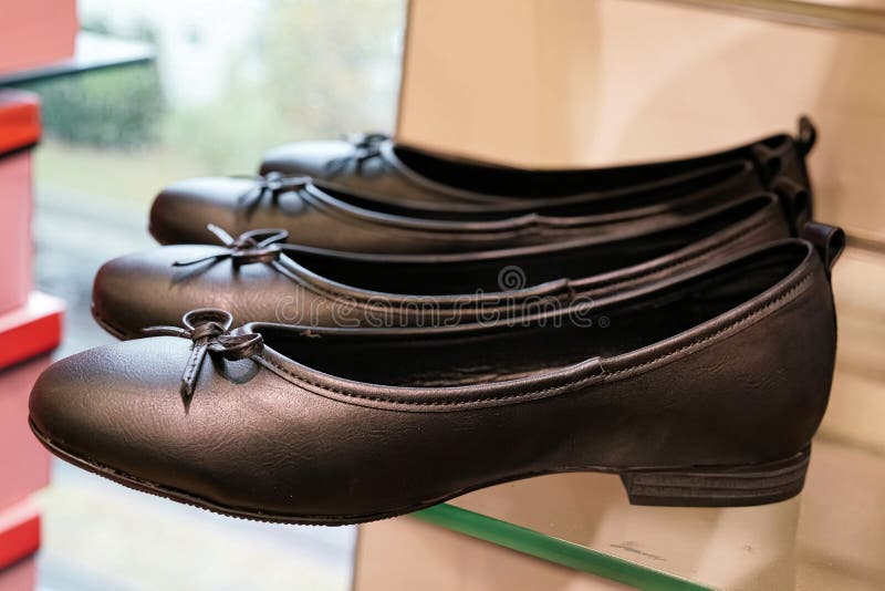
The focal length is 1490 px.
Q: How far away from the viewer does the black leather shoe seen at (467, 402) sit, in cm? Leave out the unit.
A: 45.4
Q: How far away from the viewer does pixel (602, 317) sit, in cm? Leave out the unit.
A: 49.9
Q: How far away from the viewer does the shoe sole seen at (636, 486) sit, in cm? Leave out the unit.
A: 48.6
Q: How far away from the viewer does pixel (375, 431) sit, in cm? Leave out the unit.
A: 44.3
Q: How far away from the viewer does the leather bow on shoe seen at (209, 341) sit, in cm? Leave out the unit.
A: 44.7
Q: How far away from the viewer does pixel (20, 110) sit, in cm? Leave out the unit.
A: 58.3
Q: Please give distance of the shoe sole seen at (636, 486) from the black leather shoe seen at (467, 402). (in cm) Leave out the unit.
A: 7.1
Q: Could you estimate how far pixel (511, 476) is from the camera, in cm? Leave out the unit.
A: 47.5
